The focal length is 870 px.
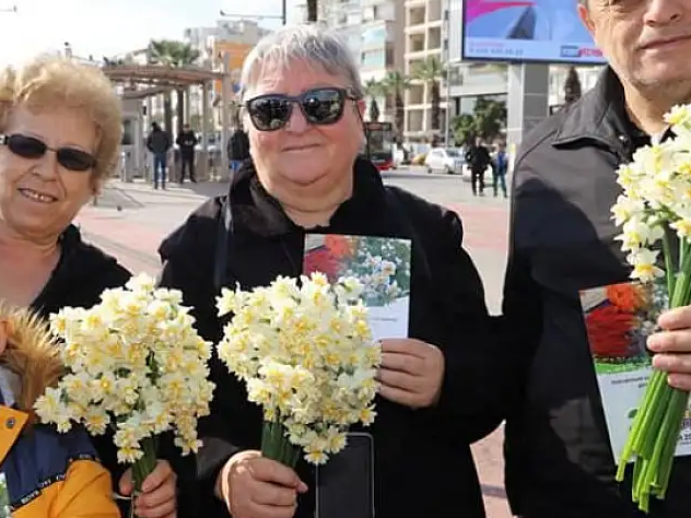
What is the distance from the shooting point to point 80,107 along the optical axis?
2.44 meters

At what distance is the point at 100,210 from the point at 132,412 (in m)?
18.8

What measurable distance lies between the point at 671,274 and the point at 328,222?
862mm

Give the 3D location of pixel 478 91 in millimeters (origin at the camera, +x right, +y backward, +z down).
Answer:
(11721, -78428, -14957)

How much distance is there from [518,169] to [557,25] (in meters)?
26.2

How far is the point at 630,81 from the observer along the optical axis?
6.71 feet

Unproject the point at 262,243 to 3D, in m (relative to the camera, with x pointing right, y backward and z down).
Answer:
(-0.21, -2.20, -0.04)

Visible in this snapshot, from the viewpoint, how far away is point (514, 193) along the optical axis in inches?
88.4

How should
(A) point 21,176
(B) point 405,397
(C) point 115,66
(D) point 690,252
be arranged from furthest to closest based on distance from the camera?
(C) point 115,66
(A) point 21,176
(B) point 405,397
(D) point 690,252

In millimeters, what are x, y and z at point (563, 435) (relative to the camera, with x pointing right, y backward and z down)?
(498, -2070, 406)

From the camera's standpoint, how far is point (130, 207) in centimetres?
2058

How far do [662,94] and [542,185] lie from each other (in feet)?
1.07

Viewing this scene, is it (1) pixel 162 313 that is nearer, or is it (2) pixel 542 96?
(1) pixel 162 313

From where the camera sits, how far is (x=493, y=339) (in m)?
2.22

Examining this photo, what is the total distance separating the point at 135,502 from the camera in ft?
6.32

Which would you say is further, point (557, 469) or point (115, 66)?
point (115, 66)

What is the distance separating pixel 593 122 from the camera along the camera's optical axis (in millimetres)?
2127

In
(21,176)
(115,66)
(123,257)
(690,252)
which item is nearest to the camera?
(690,252)

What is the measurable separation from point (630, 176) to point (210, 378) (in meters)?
1.11

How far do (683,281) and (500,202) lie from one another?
23.1 meters

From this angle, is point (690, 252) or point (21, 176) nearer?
point (690, 252)

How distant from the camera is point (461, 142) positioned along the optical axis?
7225 cm

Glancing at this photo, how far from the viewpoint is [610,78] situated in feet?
7.15
